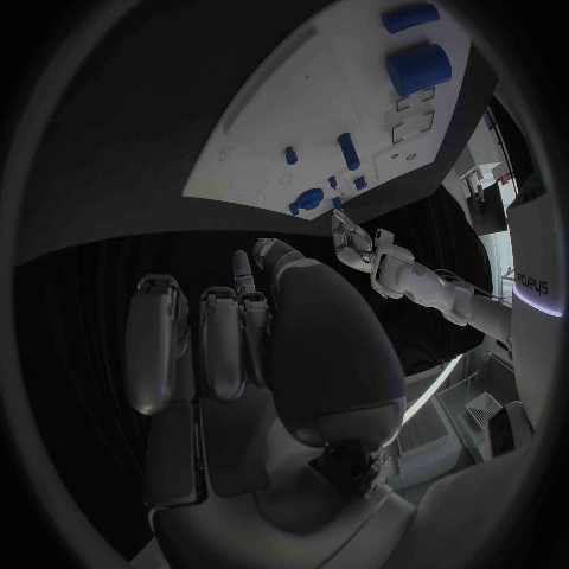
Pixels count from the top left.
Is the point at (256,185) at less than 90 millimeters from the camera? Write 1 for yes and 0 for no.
0
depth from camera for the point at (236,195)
about 240 millimeters
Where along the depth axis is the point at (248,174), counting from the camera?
about 204 millimeters
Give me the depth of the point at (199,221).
about 277 millimeters
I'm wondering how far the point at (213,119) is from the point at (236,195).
about 126 millimeters
